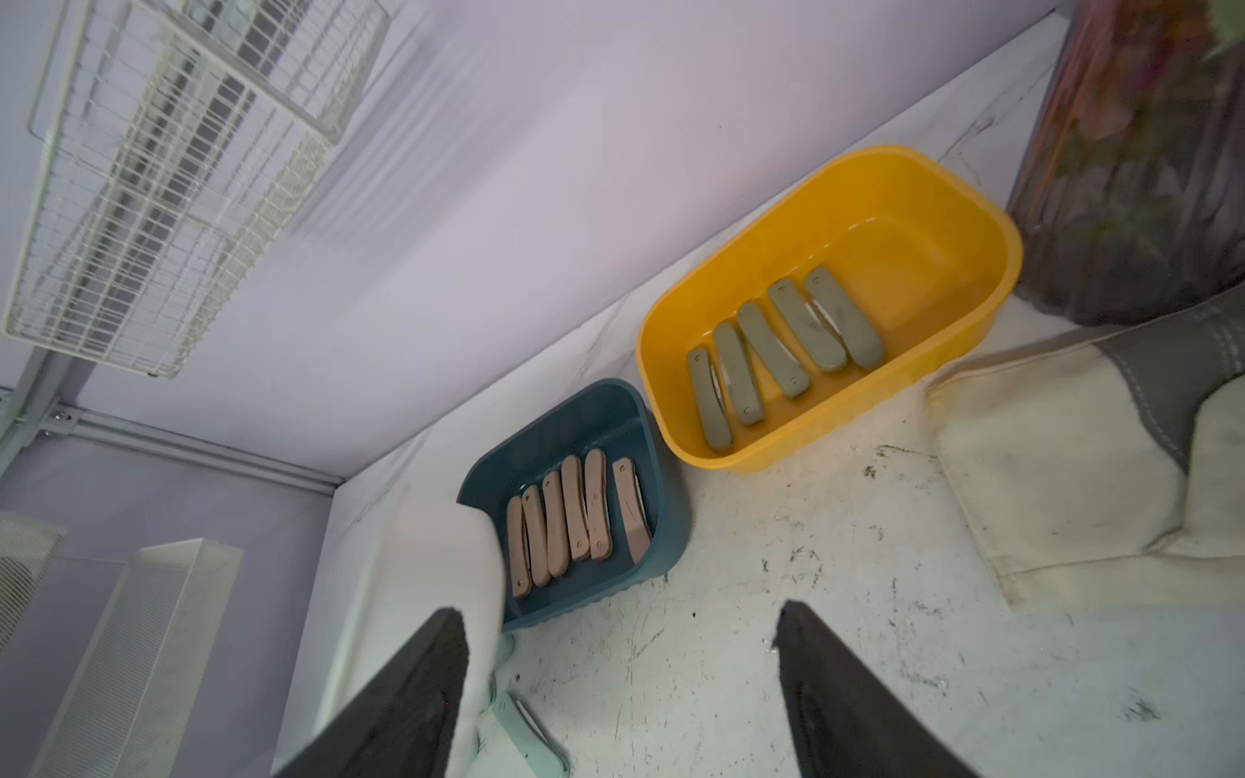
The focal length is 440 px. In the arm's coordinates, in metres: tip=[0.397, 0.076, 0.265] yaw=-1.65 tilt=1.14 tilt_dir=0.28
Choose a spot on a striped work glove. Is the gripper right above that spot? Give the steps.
Striped work glove: pixel (1078, 458)
Going straight down, the gripper lands at: (870, 661)
Offset right in the image ≈ 0.128 m
Offset up in the image ≈ 0.086 m
Image right, in the arm's axes = (cos(yaw), sin(yaw)) = (cos(-1.65), sin(-1.65)) = (-0.079, -0.997)
Image up, in the arm's axes = (-sin(yaw), cos(yaw)) = (0.997, -0.079)
Move = offset right · image right + offset up · image up = 0.128 · (-0.079, -0.997) + 0.086 · (0.997, -0.079) = (0.076, -0.134) m
Target = tip + move = (0.397, 0.076) + (0.076, -0.134) = (0.473, -0.058) m
Length of the move = √(0.076² + (-0.134)²) = 0.154 m
Lined up (within 0.02 m)? 0.154 ≥ 0.02, so no
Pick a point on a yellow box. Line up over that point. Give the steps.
Yellow box: pixel (841, 169)
Going straight down, the gripper lands at: (870, 661)
Offset right in the image ≈ 0.077 m, ignoring height (the point only appears left of the landing spot because of the viewpoint)
Offset up in the image ≈ 0.299 m
Image right, in the arm's axes = (cos(yaw), sin(yaw)) = (cos(-1.65), sin(-1.65)) = (-0.079, -0.997)
Image up, in the arm's axes = (-sin(yaw), cos(yaw)) = (0.997, -0.079)
Move = offset right · image right + offset up · image up = 0.077 · (-0.079, -0.997) + 0.299 · (0.997, -0.079) = (0.292, -0.100) m
Target = tip + move = (0.397, 0.076) + (0.292, -0.100) = (0.689, -0.024) m
Length of the move = √(0.292² + (-0.100)²) = 0.309 m
Lined up before moving (within 0.02 m)? 0.309 ≥ 0.02, so no
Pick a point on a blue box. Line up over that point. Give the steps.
Blue box: pixel (592, 391)
Going straight down, the gripper lands at: (870, 661)
Offset right in the image ≈ -0.172 m
Offset up in the image ≈ 0.206 m
Image right, in the arm's axes = (cos(yaw), sin(yaw)) = (cos(-1.65), sin(-1.65)) = (-0.079, -0.997)
Image up, in the arm's axes = (-sin(yaw), cos(yaw)) = (0.997, -0.079)
Move = offset right · image right + offset up · image up = -0.172 · (-0.079, -0.997) + 0.206 · (0.997, -0.079) = (0.219, 0.155) m
Target = tip + move = (0.397, 0.076) + (0.219, 0.155) = (0.616, 0.231) m
Length of the move = √(0.219² + 0.155²) = 0.268 m
Lined up before moving (within 0.02 m)? 0.268 ≥ 0.02, so no
